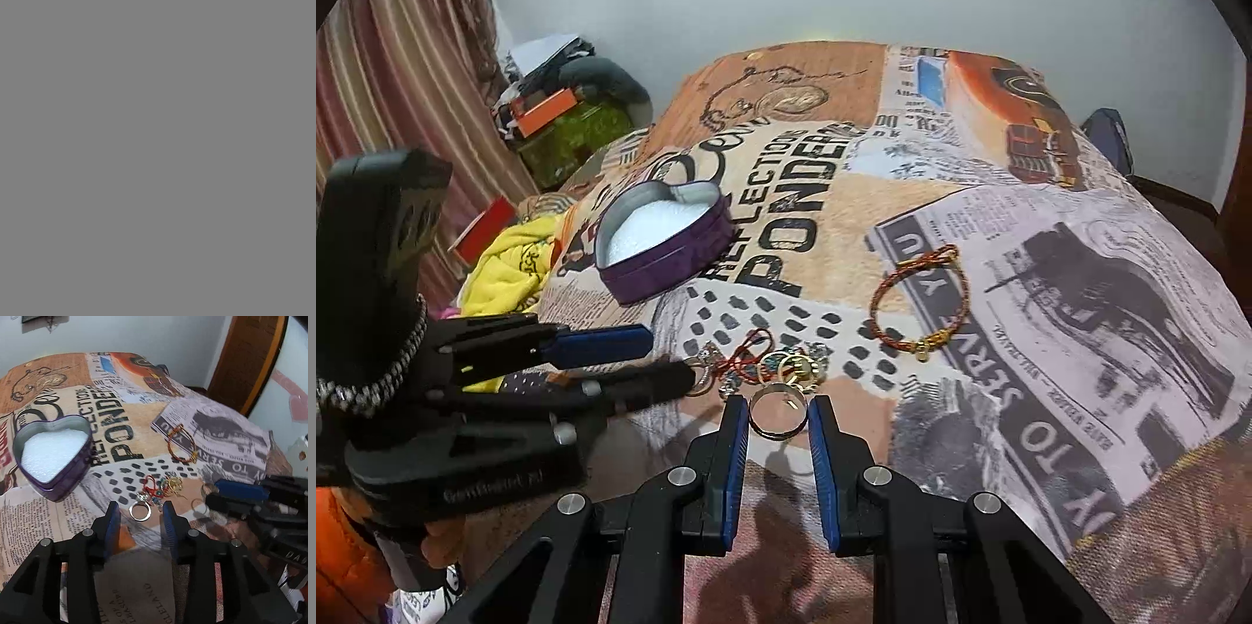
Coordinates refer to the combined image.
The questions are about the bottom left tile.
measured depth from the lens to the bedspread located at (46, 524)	10 centimetres
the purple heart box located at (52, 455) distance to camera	12 centimetres
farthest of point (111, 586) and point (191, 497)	point (191, 497)
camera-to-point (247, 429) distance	27 centimetres
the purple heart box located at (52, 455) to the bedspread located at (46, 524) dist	7 centimetres
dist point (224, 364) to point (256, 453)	202 centimetres
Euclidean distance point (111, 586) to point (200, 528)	11 centimetres
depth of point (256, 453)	21 centimetres
